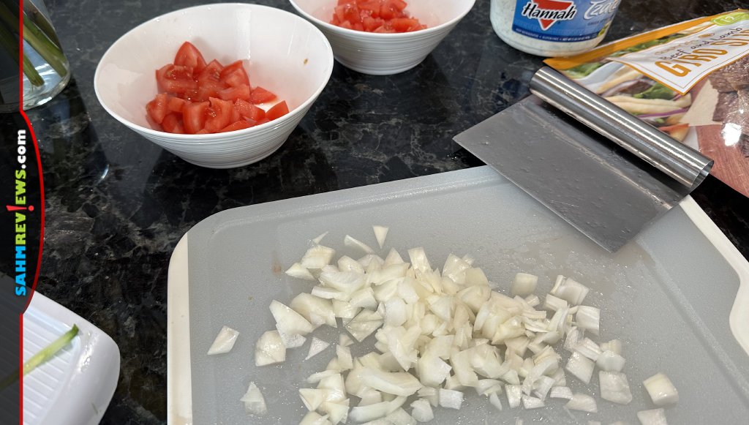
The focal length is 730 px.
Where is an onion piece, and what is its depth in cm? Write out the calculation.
Pixel: (390, 382)
Endpoints: (360, 375), (421, 387)
Span in pixels = √((421 - 360)² + (387 - 375)²) = 62 px
Real span ≈ 3.6 cm
Depth = focal length × real span / span in pixels = 730 × 3.6 / 62 = 42.4 cm
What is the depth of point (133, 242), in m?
0.491
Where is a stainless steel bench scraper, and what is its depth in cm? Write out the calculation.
Pixel: (587, 159)
Endpoints: (484, 121), (684, 195)
Span in pixels = √((684 - 484)² + (195 - 121)²) = 213 px
Real span ≈ 15.5 cm
Depth = focal length × real span / span in pixels = 730 × 15.5 / 213 = 53.1 cm
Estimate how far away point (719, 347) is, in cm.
44.9
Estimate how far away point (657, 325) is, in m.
0.460
